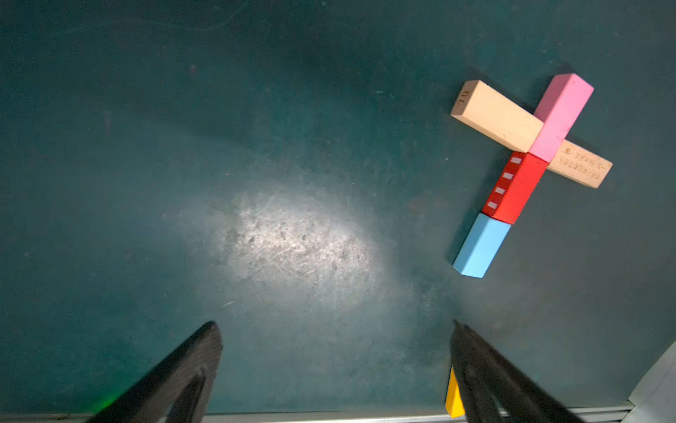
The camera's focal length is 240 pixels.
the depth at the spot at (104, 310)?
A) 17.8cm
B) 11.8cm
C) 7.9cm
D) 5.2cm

A

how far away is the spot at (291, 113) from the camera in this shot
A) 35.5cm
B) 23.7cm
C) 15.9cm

C

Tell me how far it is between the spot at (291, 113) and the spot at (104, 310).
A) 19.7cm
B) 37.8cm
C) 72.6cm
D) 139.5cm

A

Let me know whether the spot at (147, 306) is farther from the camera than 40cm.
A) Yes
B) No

B

